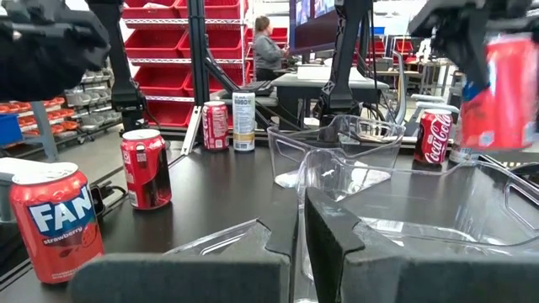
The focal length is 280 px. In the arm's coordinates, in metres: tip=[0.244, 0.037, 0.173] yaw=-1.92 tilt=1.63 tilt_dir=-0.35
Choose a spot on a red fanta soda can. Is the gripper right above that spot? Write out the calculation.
Red fanta soda can: pixel (498, 108)
Spot straight below the gripper: below the picture
Offset right in the picture ≈ 0.229 m
Offset up in the picture ≈ 0.194 m
Picture right, in the arm's axes = (cos(yaw), sin(yaw)) = (cos(-1.92), sin(-1.92)) = (-0.342, -0.940)
Picture up, in the arm's axes = (-sin(yaw), cos(yaw)) = (0.940, -0.342)
Move = offset right × picture right + offset up × picture up = 0.229 × (-0.342, -0.940) + 0.194 × (0.940, -0.342) = (0.104, -0.282) m
Target = tip + move = (0.244, 0.037) + (0.104, -0.282) = (0.348, -0.245) m
Distance to move = √(0.104² + (-0.282)²) = 0.301 m
Lined up (within 0.02 m)? 0.301 ≥ 0.02, so no
